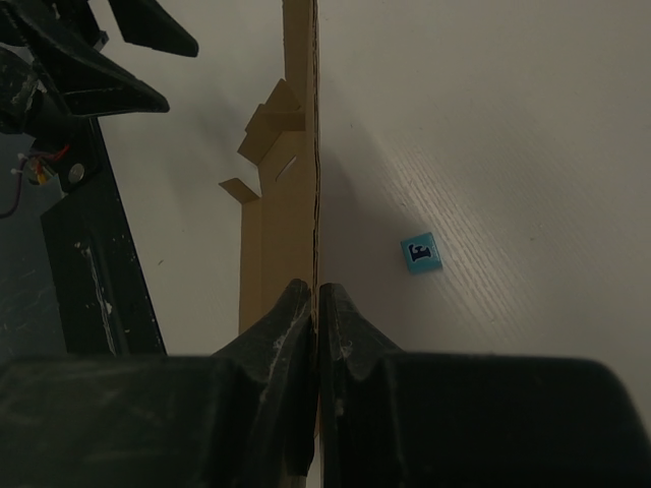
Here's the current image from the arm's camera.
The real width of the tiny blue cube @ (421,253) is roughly 3 centimetres.
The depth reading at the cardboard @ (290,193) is 38 centimetres.
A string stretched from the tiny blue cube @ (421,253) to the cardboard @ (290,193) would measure 13 centimetres.
